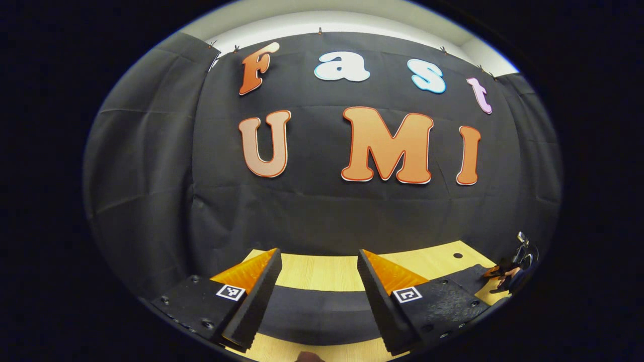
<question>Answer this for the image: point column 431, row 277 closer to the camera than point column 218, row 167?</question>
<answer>Yep</answer>
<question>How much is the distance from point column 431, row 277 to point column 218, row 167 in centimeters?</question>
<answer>111.0 cm</answer>
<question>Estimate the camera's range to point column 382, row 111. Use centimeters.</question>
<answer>52.8 cm</answer>
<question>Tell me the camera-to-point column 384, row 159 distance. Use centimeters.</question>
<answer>55.4 cm</answer>
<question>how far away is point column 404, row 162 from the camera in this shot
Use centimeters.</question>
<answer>54.5 cm</answer>
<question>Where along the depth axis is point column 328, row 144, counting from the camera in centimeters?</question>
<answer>58.2 cm</answer>
